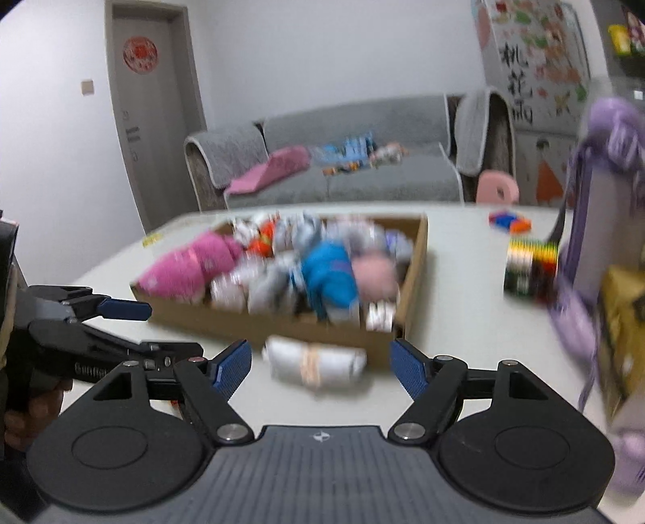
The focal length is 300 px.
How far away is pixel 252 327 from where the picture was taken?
0.26m

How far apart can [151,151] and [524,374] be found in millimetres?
2182

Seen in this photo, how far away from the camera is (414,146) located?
4.875ft

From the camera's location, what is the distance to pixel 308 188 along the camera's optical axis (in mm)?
1303

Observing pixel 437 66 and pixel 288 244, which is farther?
pixel 437 66

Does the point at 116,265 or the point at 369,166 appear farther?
the point at 369,166

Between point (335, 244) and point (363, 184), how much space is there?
3.218 feet

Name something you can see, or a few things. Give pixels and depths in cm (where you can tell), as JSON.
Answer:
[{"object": "tan band", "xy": [313, 364]}, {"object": "pink chair", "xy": [498, 189], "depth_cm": 72.9}, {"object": "purple toy", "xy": [600, 193]}, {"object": "multicoloured block cube", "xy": [529, 264], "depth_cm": 22.3}, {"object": "cardboard box", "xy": [415, 258], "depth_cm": 27.1}]

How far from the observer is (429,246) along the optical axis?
0.40 metres

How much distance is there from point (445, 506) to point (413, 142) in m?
1.71

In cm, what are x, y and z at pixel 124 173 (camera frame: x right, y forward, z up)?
(-117.2, 143.9, 60.3)

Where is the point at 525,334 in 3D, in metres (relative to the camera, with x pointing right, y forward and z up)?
(0.182, 0.219, -0.053)

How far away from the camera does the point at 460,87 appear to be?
4.434ft

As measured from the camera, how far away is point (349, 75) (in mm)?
1546

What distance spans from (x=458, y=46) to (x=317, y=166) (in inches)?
45.29

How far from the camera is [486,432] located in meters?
0.05

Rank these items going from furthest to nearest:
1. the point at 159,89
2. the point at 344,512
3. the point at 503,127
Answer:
the point at 159,89
the point at 503,127
the point at 344,512

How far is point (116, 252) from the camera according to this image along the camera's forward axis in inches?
57.68
